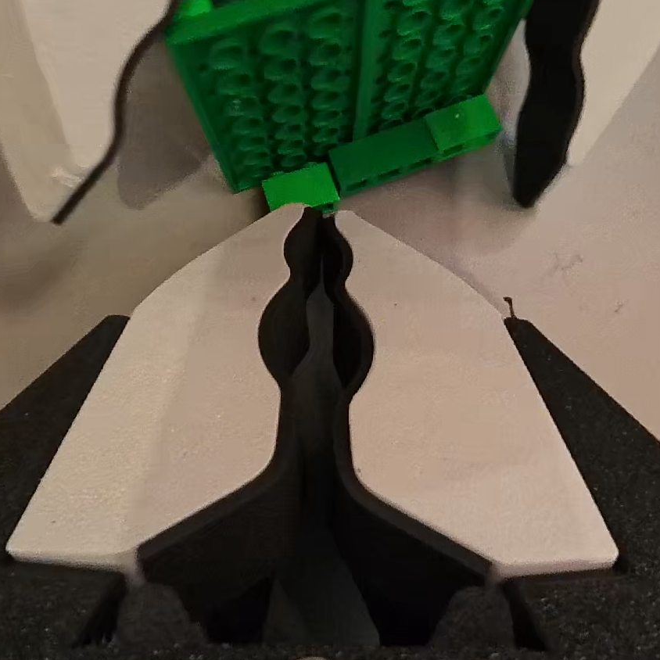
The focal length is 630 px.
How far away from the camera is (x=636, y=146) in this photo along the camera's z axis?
0.154m

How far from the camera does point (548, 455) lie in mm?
76

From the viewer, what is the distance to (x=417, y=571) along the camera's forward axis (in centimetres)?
7.2

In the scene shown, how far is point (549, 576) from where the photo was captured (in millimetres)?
66

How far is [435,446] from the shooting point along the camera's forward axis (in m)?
0.077

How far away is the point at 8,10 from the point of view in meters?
0.074
